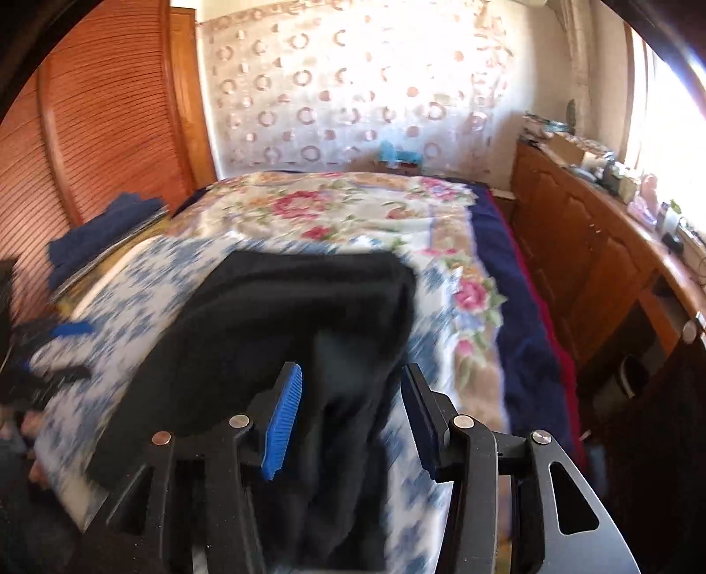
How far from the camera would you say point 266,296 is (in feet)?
0.79

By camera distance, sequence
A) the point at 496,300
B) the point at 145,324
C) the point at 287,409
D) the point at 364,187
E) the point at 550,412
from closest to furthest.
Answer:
the point at 287,409 < the point at 145,324 < the point at 550,412 < the point at 496,300 < the point at 364,187

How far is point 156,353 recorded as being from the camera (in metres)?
0.22

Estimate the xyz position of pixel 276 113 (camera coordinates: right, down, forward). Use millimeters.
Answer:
(-555, -1373, 1617)

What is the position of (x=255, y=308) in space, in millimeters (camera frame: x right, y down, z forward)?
(-86, 7, 235)

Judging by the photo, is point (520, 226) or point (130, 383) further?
point (520, 226)

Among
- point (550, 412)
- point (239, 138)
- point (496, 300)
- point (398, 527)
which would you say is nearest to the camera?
point (398, 527)

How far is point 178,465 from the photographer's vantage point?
5.4cm

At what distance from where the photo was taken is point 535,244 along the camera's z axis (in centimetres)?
134.5

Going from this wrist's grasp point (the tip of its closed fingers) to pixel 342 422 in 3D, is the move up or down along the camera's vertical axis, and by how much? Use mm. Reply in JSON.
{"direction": "down", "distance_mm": 42}

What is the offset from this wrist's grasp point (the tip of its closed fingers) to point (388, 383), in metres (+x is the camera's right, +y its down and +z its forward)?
(0.025, 0.024, 0.066)

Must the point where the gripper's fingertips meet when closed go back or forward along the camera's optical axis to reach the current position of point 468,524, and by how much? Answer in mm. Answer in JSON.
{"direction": "back", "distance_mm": 91}

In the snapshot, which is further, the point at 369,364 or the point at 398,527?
the point at 369,364

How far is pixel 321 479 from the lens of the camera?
0.465 ft

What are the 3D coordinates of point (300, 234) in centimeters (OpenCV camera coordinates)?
(-16.8, -21.4, 86.3)

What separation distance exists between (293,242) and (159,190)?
1.09 m

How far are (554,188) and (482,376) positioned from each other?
1261 millimetres

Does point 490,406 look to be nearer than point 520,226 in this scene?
Yes

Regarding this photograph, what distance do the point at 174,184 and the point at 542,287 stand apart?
199.2cm

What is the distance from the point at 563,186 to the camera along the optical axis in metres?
0.99

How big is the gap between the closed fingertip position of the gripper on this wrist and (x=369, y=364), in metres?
0.07

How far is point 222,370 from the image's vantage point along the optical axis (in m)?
0.20

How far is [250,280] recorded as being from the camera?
264 mm

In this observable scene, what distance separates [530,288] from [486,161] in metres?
1.43

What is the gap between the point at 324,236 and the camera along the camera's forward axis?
849mm

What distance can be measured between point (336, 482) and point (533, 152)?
1896mm

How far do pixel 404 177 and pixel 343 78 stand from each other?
959 mm
